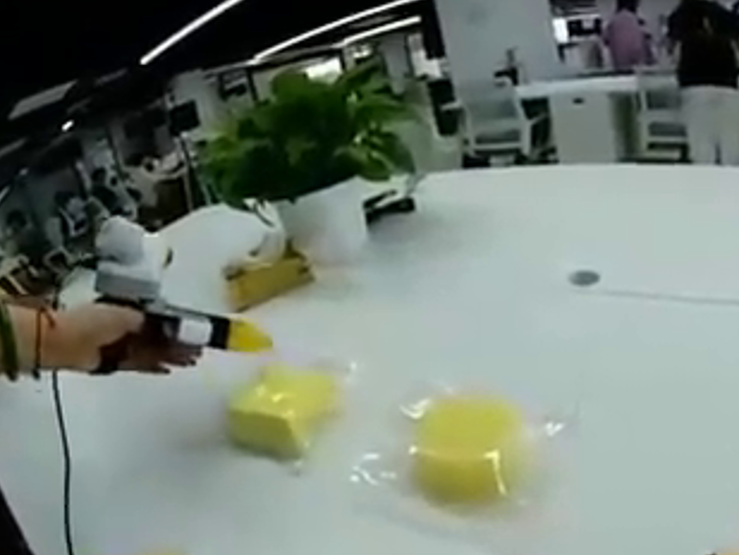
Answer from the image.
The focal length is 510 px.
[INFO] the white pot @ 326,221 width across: 5.1 in
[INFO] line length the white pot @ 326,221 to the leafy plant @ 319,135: 5.6 in
